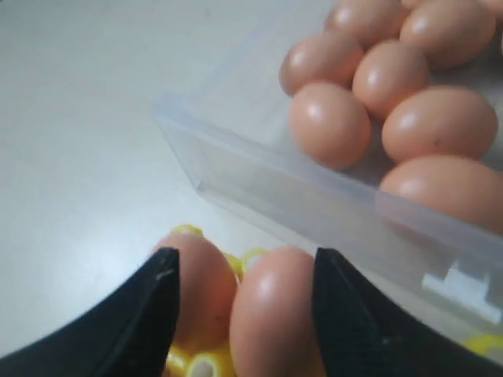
Could a small rightward step, from the camera's view, help line the gripper up with the brown egg at (x=328, y=121)?
Answer: Yes.
If this image were displayed mirrored, would the brown egg at (x=328, y=121) show up on the right or left half?
Answer: Left.
